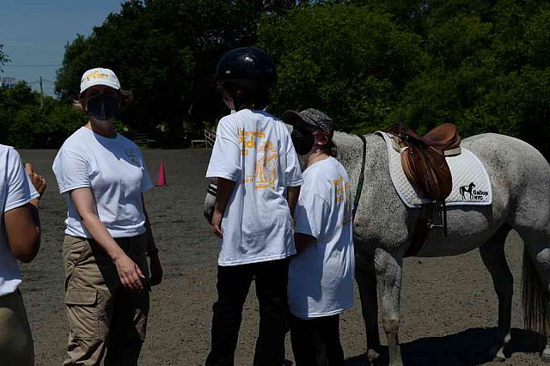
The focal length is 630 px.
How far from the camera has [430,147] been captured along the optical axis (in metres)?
4.63

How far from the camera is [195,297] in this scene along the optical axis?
21.8ft

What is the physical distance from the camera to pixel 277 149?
307 cm

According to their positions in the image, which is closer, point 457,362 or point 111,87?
point 111,87

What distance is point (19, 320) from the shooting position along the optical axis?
2371 millimetres

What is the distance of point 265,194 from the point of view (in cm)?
299

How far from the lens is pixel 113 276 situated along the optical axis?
3.12 meters

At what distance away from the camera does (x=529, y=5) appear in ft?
58.9

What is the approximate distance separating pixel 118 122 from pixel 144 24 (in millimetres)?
8437

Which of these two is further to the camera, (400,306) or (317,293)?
(400,306)

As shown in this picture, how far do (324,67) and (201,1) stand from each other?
21230 millimetres

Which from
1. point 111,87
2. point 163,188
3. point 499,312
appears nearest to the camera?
point 111,87

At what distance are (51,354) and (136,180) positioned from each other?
8.16ft

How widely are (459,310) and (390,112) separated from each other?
1516cm

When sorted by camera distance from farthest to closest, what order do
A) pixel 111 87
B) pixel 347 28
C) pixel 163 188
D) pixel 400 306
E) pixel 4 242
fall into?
pixel 347 28 → pixel 163 188 → pixel 400 306 → pixel 111 87 → pixel 4 242

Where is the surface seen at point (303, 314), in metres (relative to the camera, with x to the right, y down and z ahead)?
(0.15, 0.69, 3.32)

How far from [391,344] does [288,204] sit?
5.72 feet

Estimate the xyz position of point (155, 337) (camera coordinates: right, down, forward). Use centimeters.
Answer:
(-102, 132, 540)

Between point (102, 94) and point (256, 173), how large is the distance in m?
0.88

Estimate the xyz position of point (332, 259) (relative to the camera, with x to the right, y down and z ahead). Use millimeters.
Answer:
(300, 399, 3318)

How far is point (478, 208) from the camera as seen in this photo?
186 inches

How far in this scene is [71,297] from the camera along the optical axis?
3.05 m

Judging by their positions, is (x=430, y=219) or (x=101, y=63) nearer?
(x=430, y=219)
